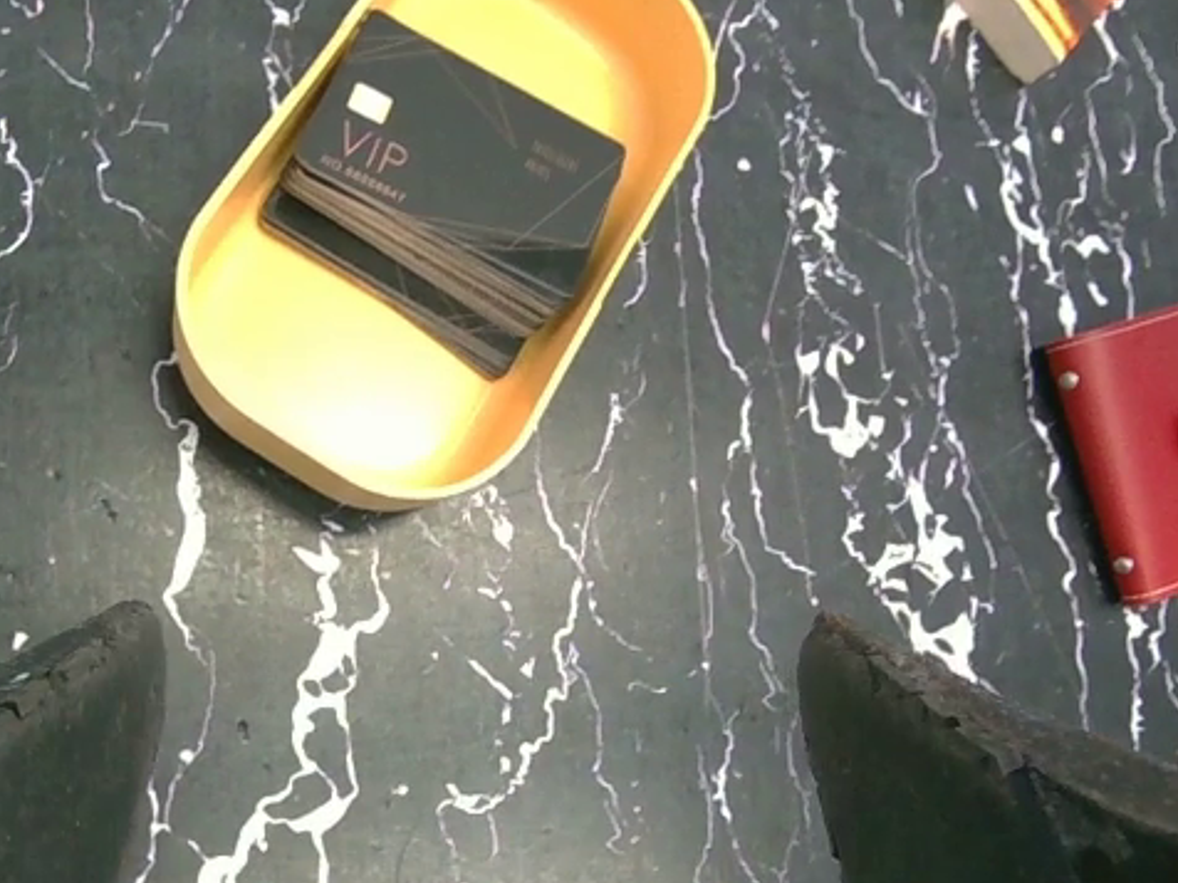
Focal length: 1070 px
<question>What's the real length of the top card, longest dimension in m?</question>
<answer>0.085</answer>
<question>From this vantage point, how far off is the top card in m?</question>
<answer>0.302</answer>
<question>How far apart, point to point, are the red-edged card holder at [1159, 431] and the top card at [431, 137] in m?</question>
<answer>0.299</answer>
<question>camera to the red-edged card holder distance pls
Answer in m.</question>
<answer>0.404</answer>
